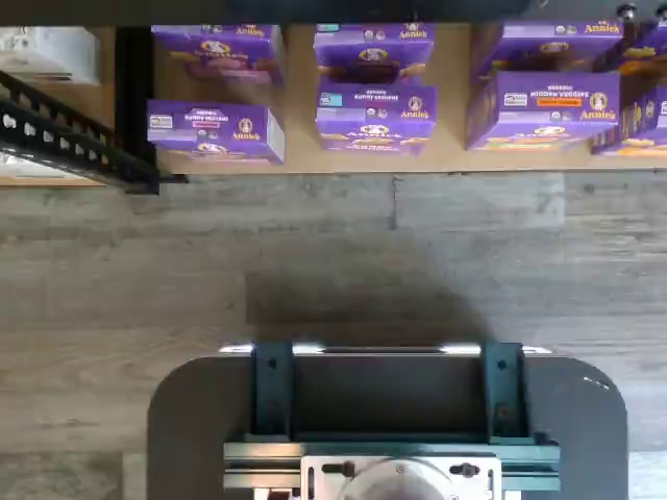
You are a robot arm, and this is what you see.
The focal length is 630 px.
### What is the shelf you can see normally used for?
A shelf is normally used for storing or displaying items.

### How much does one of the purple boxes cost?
I can't tell the price of the purple boxes from this photo.

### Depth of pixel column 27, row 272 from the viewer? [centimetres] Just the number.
105.4

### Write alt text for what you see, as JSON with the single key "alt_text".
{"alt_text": "Overhead view of purple Annie's boxes on a shelf above a grey wood-look floor, with dark robot or gripper hardware at the bottom."}

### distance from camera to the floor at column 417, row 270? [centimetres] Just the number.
103.1

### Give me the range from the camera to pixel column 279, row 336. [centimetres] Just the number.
103.9

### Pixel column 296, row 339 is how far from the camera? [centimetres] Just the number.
103.8

